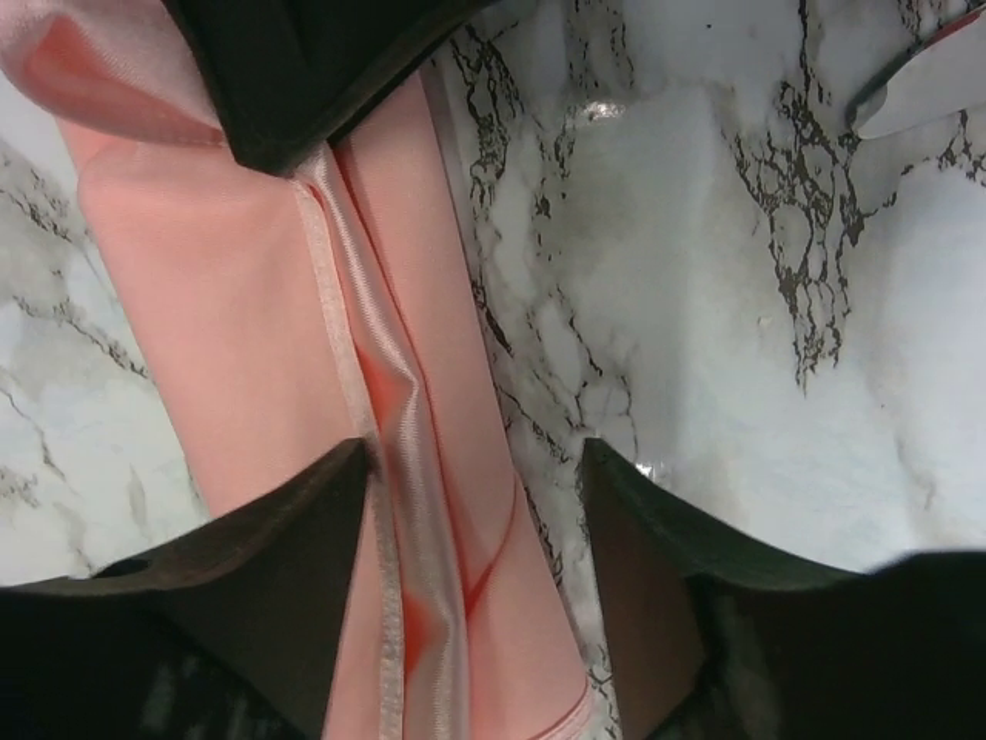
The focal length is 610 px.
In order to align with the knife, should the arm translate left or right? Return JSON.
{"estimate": "right"}
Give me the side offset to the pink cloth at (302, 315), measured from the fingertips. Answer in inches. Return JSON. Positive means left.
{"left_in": 1.6}
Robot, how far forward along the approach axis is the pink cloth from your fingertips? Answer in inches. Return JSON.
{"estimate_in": 1.0}
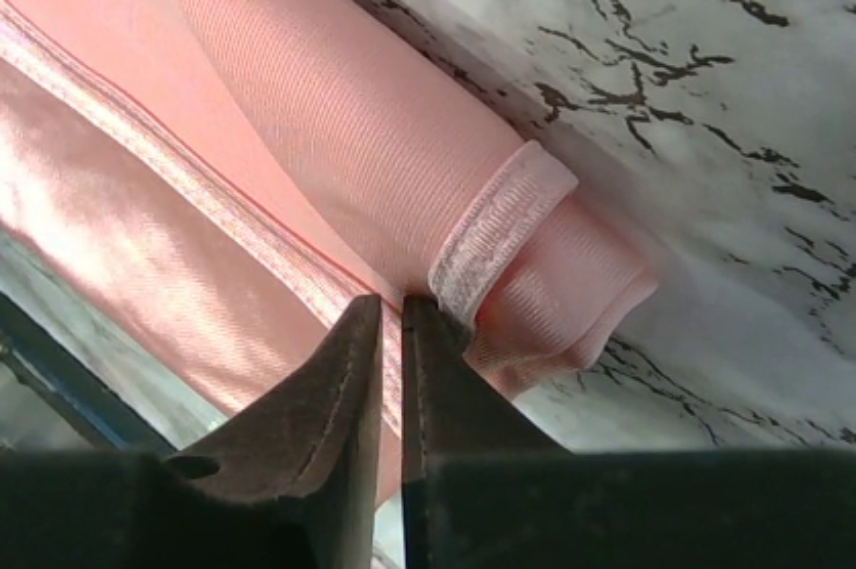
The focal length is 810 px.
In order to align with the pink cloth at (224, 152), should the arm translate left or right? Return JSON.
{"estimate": "left"}
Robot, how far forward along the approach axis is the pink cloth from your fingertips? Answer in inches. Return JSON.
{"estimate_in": 1.0}
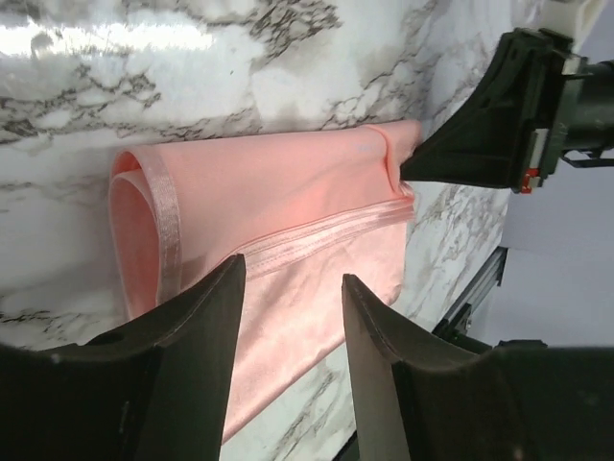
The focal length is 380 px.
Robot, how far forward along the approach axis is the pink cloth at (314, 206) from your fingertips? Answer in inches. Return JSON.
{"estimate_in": 2.9}
